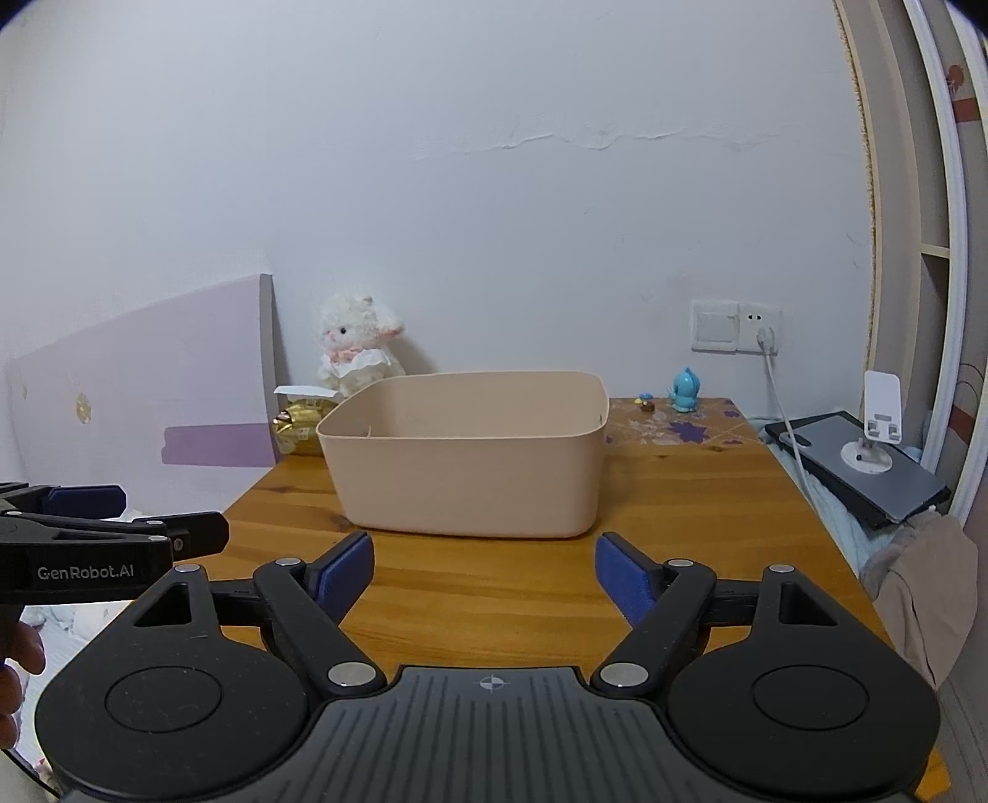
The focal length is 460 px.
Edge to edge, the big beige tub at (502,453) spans 272 millimetres.
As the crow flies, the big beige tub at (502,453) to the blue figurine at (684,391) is 443 millimetres.
